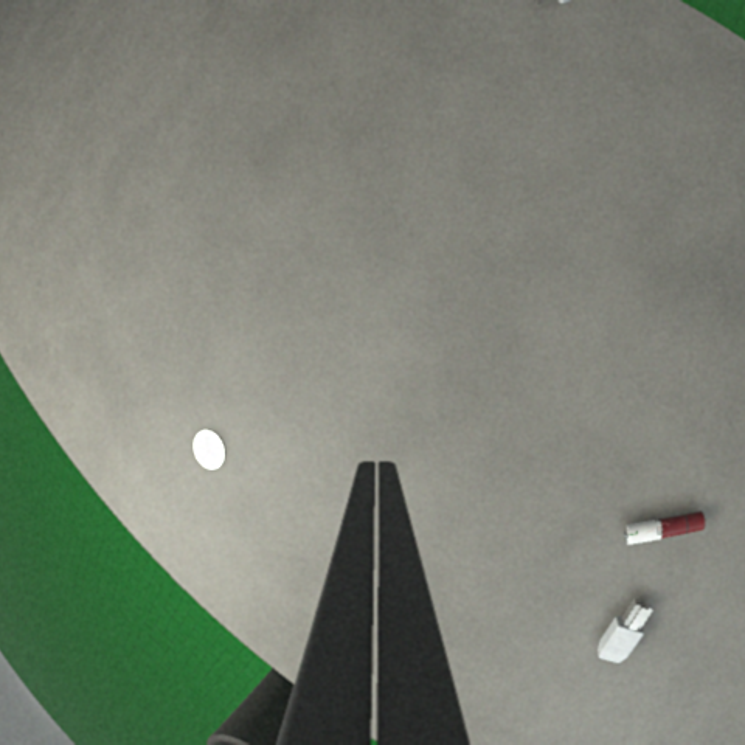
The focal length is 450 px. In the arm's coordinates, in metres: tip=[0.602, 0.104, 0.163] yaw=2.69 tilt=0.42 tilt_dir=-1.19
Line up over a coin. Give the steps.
Coin: at (210, 449)
Spot straight below the gripper: (444, 407)
Error right in the image ≈ -0.149 m
Error up in the image ≈ -0.036 m
Image right, in the arm's axes = (cos(yaw), sin(yaw)) = (cos(2.69), sin(2.69)) = (-0.900, 0.436)
Image up, in the arm's axes = (-sin(yaw), cos(yaw)) = (-0.436, -0.900)
Move = error right × image right + error up × image up = -0.149 × (-0.900, 0.436) + (-0.036) × (-0.436, -0.900) = (0.150, -0.033) m
New position = tip + move = (0.602, 0.104) + (0.150, -0.033) = (0.752, 0.071) m
Distance to move = √(0.150² + (-0.033)²) = 0.154 m
Lined up before the move (within 0.02 m)? 0.154 ≥ 0.02, so no
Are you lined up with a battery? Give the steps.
Battery: at (665, 528)
Spot straight below the gripper: (444, 407)
Error right in the image ≈ 0.120 m
Error up in the image ≈ -0.057 m
Image right, in the arm's axes = (cos(yaw), sin(yaw)) = (cos(2.69), sin(2.69)) = (-0.900, 0.436)
Image up, in the arm's axes = (-sin(yaw), cos(yaw)) = (-0.436, -0.900)
Move = error right × image right + error up × image up = 0.120 × (-0.900, 0.436) + (-0.057) × (-0.436, -0.900) = (-0.083, 0.104) m
New position = tip + move = (0.602, 0.104) + (-0.083, 0.104) = (0.519, 0.208) m
Distance to move = √((-0.083)² + 0.104²) = 0.133 m
Lined up (within 0.02 m)? 0.133 ≥ 0.02, so no
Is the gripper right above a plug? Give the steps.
Plug: at (624, 632)
Spot straight below the gripper: (444, 407)
Error right in the image ≈ 0.111 m
Error up in the image ≈ -0.122 m
Image right, in the arm's axes = (cos(yaw), sin(yaw)) = (cos(2.69), sin(2.69)) = (-0.900, 0.436)
Image up, in the arm's axes = (-sin(yaw), cos(yaw)) = (-0.436, -0.900)
Move = error right × image right + error up × image up = 0.111 × (-0.900, 0.436) + (-0.122) × (-0.436, -0.900) = (-0.047, 0.158) m
New position = tip + move = (0.602, 0.104) + (-0.047, 0.158) = (0.555, 0.262) m
Distance to move = √((-0.047)² + 0.158²) = 0.165 m
Lined up (within 0.02 m)? 0.165 ≥ 0.02, so no
